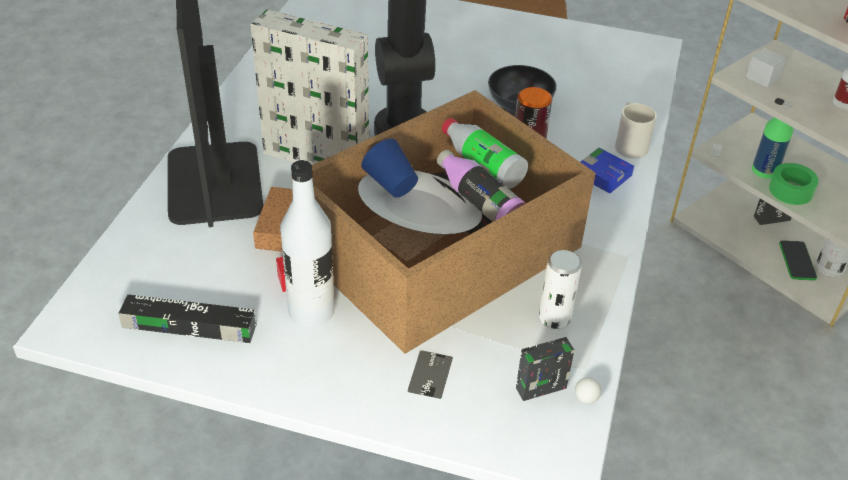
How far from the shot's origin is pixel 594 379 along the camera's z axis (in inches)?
58.27

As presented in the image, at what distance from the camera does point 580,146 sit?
195.9cm

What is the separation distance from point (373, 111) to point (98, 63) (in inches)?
65.38

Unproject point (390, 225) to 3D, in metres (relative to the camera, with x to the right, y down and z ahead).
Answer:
(-0.058, -0.025, 1.695)

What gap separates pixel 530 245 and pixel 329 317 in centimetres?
35.0

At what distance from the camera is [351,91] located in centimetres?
172.4

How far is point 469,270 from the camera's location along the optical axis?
60.54 inches

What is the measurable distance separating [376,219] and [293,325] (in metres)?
0.285

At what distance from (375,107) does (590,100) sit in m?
0.454

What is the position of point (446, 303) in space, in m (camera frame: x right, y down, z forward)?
(0.035, 0.100, 1.548)

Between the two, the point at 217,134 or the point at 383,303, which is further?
the point at 217,134

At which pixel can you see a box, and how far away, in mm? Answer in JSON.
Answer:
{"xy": [309, 86], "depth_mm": 1754}

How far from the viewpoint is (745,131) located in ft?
8.905

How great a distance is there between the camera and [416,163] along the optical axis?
177.7 centimetres

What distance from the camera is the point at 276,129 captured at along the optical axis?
1.855 metres

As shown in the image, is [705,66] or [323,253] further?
[705,66]

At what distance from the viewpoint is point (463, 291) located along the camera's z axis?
156.1cm

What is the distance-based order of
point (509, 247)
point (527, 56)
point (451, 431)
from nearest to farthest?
point (451, 431)
point (509, 247)
point (527, 56)
